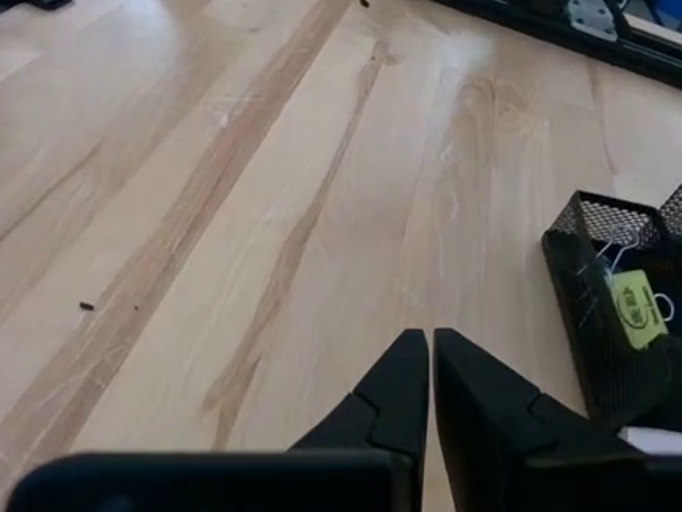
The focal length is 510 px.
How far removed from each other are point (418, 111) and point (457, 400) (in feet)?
1.012

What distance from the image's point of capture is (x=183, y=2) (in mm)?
393

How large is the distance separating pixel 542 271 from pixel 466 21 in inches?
12.40

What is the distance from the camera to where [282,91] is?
1.117 ft

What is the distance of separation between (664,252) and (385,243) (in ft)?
0.484

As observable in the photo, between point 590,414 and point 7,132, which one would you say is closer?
point 590,414

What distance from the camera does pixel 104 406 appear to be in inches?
7.33

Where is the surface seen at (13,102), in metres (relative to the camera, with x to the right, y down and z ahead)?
(-0.173, -0.081, 0.282)

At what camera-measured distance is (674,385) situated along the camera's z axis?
7.35 inches

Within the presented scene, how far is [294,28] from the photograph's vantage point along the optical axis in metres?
0.402

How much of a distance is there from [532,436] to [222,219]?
8.51 inches

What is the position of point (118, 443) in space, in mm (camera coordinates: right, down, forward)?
(-76, 65, 179)

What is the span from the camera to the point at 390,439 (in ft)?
0.198

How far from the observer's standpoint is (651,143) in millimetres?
402

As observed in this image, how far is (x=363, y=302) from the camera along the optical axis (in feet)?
0.781

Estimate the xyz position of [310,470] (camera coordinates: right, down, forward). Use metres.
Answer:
(-0.002, 0.015, 0.034)

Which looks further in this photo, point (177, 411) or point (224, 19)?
point (224, 19)

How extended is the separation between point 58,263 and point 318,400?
12.4cm

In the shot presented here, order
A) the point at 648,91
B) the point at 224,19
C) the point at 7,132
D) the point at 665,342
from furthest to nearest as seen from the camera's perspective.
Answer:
the point at 648,91, the point at 224,19, the point at 7,132, the point at 665,342

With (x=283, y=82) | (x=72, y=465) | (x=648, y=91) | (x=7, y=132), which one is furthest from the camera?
(x=648, y=91)

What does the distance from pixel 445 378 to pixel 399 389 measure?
0.56 inches

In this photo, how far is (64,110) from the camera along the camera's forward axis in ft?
0.938

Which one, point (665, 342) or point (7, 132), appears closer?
point (665, 342)
